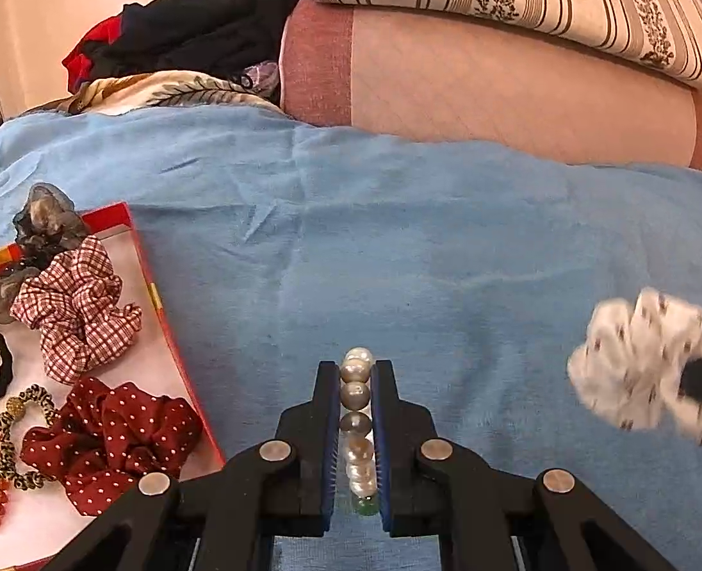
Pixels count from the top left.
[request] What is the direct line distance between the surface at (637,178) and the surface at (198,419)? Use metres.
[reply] Looks like 0.637 m.
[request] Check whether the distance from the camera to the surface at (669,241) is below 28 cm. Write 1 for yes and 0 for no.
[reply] 0
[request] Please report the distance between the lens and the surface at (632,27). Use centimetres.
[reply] Roughly 36.4 cm from the viewpoint.
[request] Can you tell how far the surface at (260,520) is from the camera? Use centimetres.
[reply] About 6.3 cm from the camera.
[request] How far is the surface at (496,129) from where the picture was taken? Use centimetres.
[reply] 50.3 cm or so.
